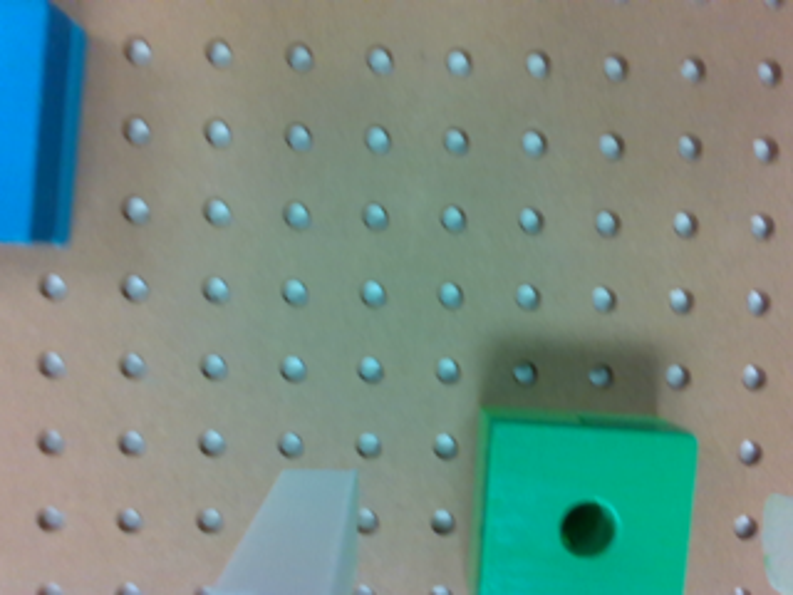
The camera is twenty-four centimetres above the table.
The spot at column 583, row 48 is zero centimetres above the table.
